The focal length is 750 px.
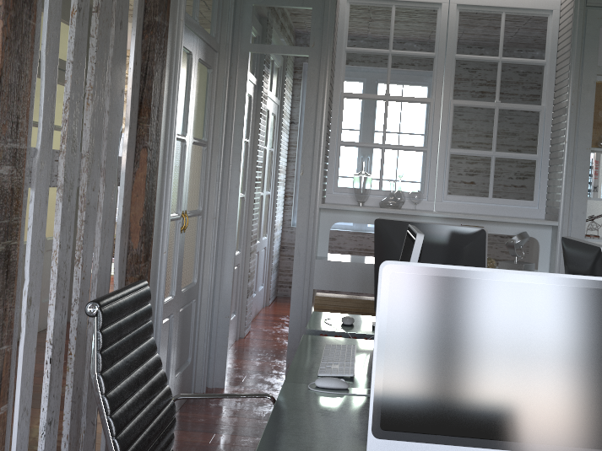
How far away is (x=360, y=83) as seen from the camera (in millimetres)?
4978

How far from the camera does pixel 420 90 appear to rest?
495 cm

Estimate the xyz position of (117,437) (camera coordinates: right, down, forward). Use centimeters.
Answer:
(-44, 51, 186)

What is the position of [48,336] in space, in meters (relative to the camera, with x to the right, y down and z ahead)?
(-0.80, 0.35, 2.44)

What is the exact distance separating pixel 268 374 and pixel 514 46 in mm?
2775

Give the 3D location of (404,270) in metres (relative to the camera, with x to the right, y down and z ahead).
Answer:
(0.20, 0.09, 1.43)

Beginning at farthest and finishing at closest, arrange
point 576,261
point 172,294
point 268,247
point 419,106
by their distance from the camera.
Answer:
point 268,247 → point 419,106 → point 172,294 → point 576,261

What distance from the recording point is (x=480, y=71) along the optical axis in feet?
16.1

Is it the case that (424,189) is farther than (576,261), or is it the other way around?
(424,189)

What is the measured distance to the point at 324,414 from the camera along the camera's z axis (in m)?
2.04

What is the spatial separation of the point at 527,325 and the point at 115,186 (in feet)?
6.28

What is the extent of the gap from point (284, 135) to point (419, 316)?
6.63 m

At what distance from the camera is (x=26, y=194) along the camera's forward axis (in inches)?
84.7

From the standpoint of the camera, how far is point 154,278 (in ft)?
11.2

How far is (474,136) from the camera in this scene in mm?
4936

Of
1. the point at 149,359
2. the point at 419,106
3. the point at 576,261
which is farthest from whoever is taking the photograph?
the point at 419,106

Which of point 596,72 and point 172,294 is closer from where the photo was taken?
point 172,294

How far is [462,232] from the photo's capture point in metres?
2.96

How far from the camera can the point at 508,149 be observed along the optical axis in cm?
492

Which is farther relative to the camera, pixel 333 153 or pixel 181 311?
pixel 333 153

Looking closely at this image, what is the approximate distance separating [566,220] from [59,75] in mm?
3966

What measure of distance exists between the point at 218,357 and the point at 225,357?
0.04m

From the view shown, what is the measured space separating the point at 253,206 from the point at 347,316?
9.88 ft
